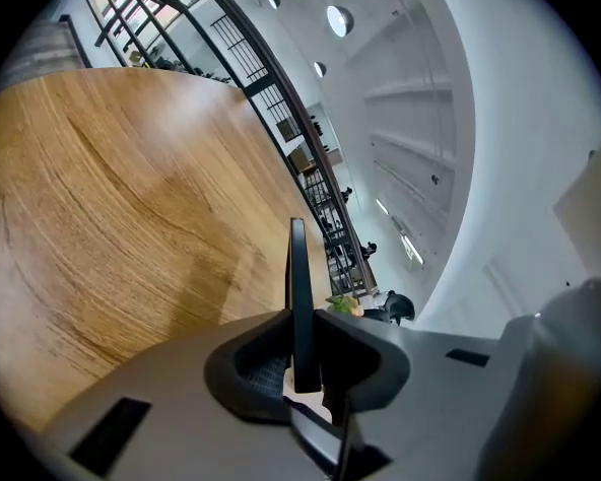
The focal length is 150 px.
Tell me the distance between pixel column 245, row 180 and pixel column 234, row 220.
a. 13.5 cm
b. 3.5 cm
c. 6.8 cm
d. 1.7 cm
a.
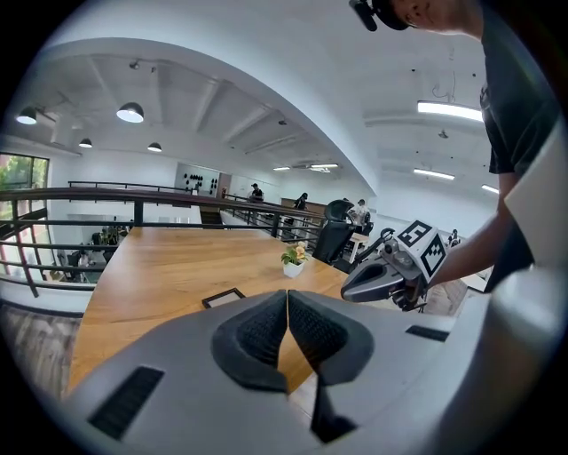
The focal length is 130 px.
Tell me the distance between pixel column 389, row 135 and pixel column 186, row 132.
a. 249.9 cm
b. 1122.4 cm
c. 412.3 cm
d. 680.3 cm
d.
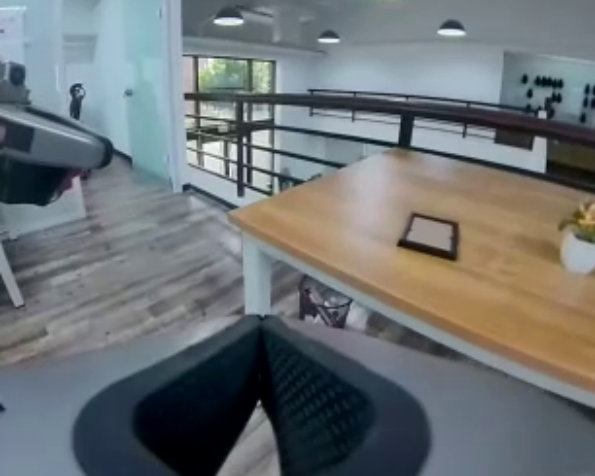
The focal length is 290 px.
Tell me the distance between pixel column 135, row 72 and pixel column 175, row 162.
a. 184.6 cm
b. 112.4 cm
b.
